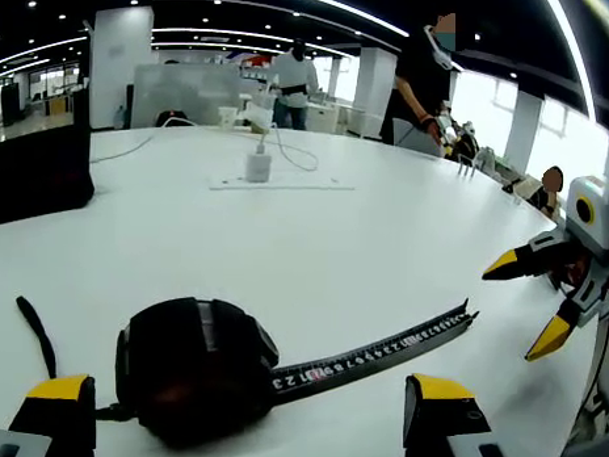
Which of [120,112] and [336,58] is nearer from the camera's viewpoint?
[120,112]

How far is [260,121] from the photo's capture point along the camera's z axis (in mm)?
902

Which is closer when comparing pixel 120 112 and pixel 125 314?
pixel 125 314

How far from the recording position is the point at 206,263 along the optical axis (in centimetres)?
28.5

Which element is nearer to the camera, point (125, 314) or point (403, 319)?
point (125, 314)

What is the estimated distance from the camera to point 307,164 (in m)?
0.696

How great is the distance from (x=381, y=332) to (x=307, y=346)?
78 mm

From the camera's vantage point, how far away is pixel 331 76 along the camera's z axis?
610.9 centimetres

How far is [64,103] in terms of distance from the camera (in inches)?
132.18

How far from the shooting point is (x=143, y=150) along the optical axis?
2.031 ft

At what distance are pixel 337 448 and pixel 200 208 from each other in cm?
35.6

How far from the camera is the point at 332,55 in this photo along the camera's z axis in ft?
19.284

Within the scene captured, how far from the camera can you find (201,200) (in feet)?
1.362

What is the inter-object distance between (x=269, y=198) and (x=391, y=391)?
352 millimetres

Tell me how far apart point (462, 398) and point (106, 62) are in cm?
579.1

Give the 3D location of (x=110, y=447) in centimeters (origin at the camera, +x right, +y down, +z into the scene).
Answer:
(-11.6, 13.7, 10.1)

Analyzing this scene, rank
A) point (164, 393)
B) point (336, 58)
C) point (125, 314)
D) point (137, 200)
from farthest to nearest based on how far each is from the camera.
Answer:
1. point (336, 58)
2. point (137, 200)
3. point (125, 314)
4. point (164, 393)

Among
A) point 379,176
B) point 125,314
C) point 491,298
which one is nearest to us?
point 125,314

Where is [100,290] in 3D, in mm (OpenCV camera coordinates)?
(-195, 58, 210)

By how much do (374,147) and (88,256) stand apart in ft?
3.883

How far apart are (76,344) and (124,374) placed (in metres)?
0.117

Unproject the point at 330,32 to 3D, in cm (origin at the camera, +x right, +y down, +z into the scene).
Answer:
(78.8, -452.4, 525.3)

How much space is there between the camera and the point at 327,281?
300 millimetres
